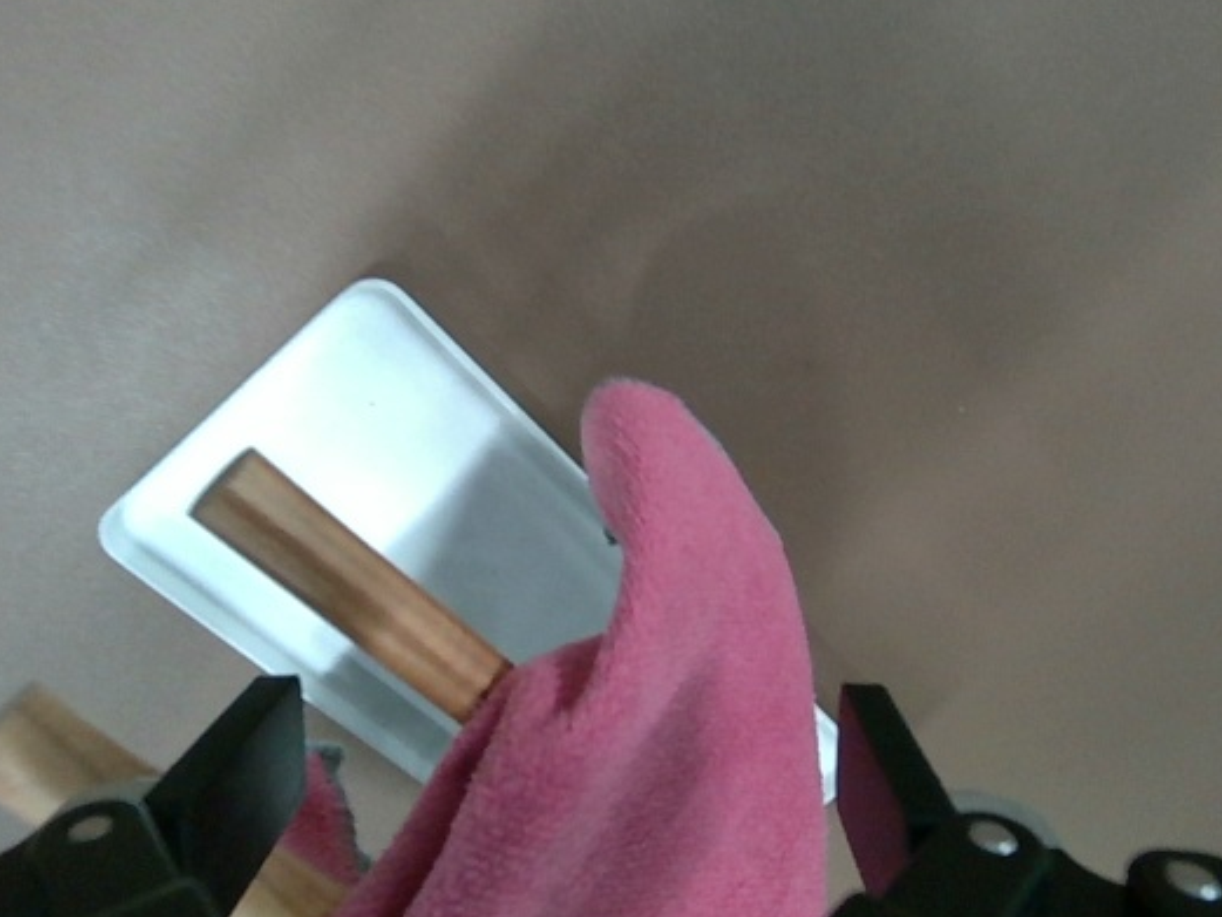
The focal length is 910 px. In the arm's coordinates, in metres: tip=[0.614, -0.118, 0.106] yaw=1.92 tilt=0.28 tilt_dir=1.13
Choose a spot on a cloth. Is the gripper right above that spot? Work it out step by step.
Cloth: pixel (625, 793)
Where the gripper would land: (571, 736)
Error right in the image ≈ 0.008 m
Error up in the image ≈ -0.006 m
Image right, in the arm's axes = (cos(yaw), sin(yaw)) = (cos(1.92), sin(1.92)) = (-0.342, 0.940)
Image up, in the arm's axes = (-sin(yaw), cos(yaw)) = (-0.940, -0.342)
Move = error right × image right + error up × image up = 0.008 × (-0.342, 0.940) + (-0.006) × (-0.940, -0.342) = (0.003, 0.010) m
Goal = tip + move = (0.614, -0.118) + (0.003, 0.010) = (0.617, -0.108) m
Length of the move = √(0.003² + 0.010²) = 0.010 m
Lined up (within 0.02 m)? 0.010 < 0.02, so yes
